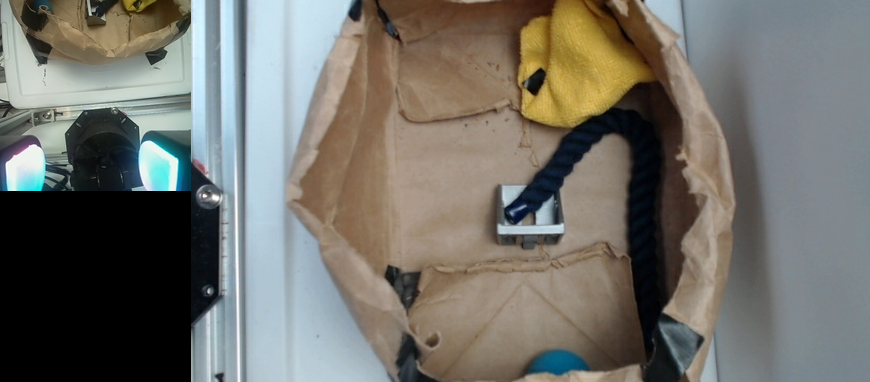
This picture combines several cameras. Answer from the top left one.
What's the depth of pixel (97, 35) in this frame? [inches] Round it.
approximately 10 in

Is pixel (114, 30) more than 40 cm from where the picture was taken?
no

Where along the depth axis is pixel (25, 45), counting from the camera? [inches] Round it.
approximately 10 in

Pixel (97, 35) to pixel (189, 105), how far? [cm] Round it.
approximately 24 cm

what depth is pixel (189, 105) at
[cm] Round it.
approximately 28 cm

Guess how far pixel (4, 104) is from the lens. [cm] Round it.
approximately 29 cm

